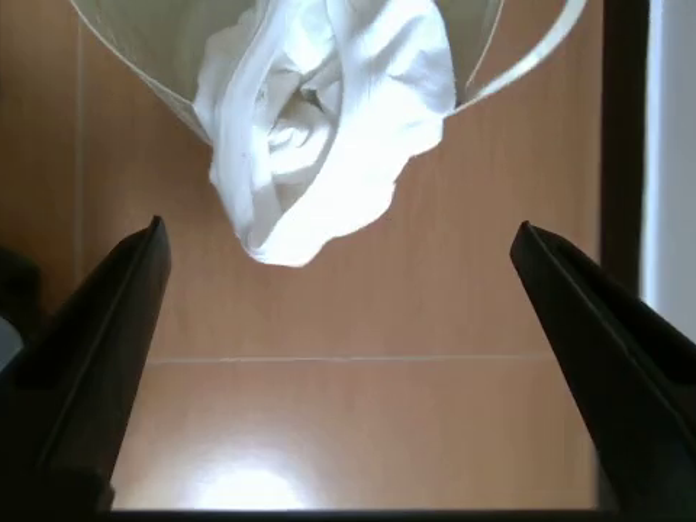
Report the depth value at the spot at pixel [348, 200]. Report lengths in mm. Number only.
374
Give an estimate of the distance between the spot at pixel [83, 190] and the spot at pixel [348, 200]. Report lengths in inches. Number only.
18.2
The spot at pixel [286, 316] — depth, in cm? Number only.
72.6
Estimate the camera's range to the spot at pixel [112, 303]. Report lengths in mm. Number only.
105
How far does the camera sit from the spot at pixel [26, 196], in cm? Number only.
62.3
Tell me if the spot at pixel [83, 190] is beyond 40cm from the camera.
yes
